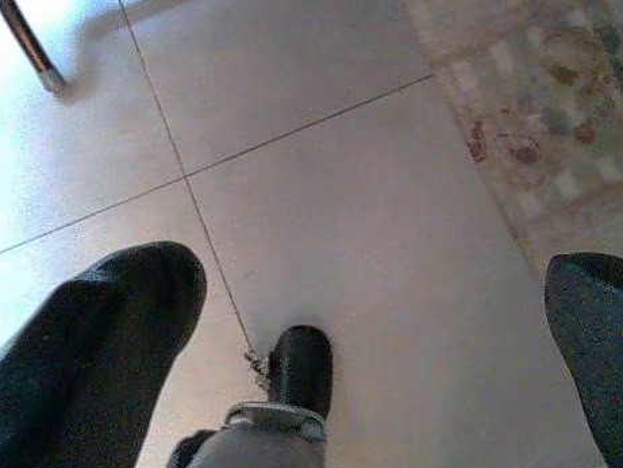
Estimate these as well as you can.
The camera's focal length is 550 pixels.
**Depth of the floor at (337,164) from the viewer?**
It's 646 mm away.

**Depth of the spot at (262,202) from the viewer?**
It's 646 mm away.

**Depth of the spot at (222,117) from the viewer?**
It's 658 mm away.

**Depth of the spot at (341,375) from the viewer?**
It's 624 mm away.

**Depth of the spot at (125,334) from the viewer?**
It's 73 mm away.

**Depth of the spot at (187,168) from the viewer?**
It's 655 mm away.

